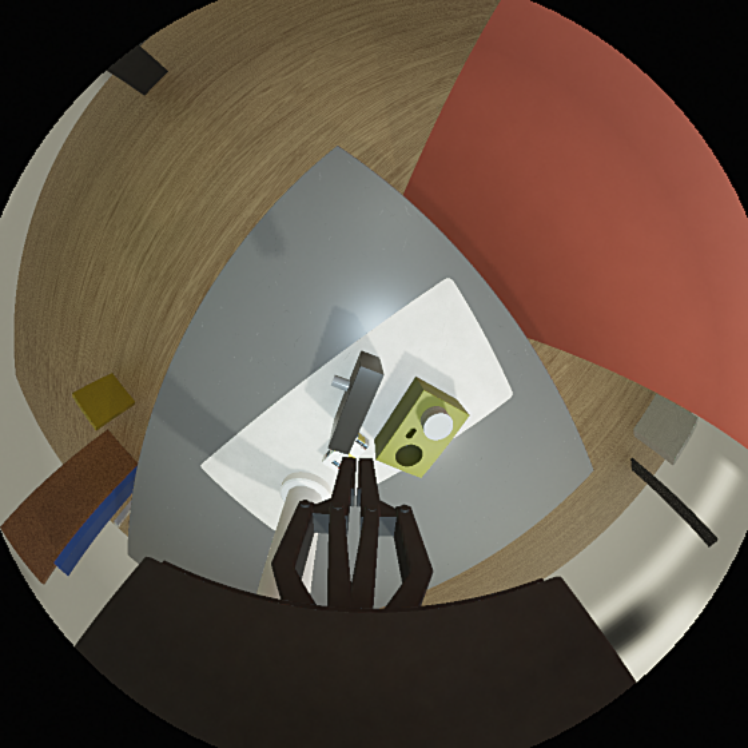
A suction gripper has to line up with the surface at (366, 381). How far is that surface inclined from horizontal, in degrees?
0 deg
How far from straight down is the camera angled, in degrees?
18 deg
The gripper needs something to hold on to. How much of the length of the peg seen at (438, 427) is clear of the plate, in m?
0.020 metres
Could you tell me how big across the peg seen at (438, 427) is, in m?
0.036 metres
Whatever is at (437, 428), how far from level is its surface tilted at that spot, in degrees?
0 deg
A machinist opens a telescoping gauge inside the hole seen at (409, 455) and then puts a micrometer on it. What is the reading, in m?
0.038 metres
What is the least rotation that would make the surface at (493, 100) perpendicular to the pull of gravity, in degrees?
90 deg
